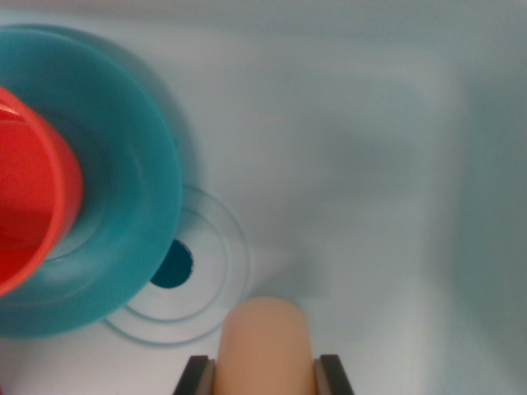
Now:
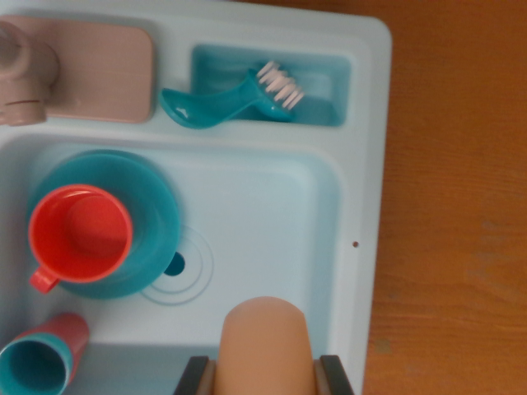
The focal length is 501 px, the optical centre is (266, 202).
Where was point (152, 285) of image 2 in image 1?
[128, 307]
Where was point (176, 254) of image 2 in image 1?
[176, 245]
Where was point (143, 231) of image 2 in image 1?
[107, 197]
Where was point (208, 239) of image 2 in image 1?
[239, 216]
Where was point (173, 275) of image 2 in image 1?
[168, 287]
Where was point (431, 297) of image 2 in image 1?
out of view
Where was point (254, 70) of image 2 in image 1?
out of view
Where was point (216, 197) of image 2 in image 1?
[256, 133]
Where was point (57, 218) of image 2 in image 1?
out of view
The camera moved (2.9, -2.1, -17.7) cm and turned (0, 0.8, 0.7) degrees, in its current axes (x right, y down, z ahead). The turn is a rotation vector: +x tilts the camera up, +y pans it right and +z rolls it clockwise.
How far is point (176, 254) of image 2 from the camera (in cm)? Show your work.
In image 1: (176, 245)
Lens distortion: small
Corrected for the turn = (176, 245) rotated by (0, -0.8, -0.7) degrees = (169, 246)
Disparity in y = 246 - 254 = -8 px, too small to triangulate
Depth ≈ 35.5 cm
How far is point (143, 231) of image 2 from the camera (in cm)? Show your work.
In image 1: (107, 197)
Lens distortion: small
Corrected for the turn = (107, 197) rotated by (0, -0.8, -0.7) degrees = (99, 199)
Disparity in x = 99 - 143 = -44 px
Pixels from centre = 99 - 266 = -167 px
Depth = (focal length · move right - pixels from centre · move ahead) / disparity = (501 · 2.9 - (-167) · (-17.7)) / (-44) = (1452.9 - 2955.9) / (-44) = -1503 / (-44) = 34.2 cm
